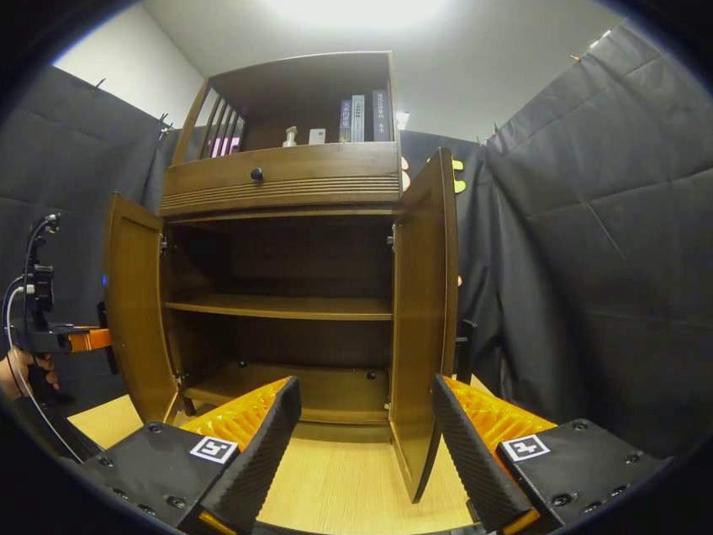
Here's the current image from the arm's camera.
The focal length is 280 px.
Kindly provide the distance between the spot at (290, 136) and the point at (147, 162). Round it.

The distance is about 80 cm.

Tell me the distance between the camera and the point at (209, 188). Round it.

I'd say 44 cm.

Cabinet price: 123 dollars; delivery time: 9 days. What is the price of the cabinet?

123 dollars

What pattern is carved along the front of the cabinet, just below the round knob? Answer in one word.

Stripes

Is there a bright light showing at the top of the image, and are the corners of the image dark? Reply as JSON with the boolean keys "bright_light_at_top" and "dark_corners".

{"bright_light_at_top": true, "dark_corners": true}

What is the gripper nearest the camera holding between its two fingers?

It isn't holding anything between its fingers.

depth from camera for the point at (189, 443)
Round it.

The camera is 6 cm from the point at (189, 443).

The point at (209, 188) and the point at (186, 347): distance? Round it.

It's about 41 cm.

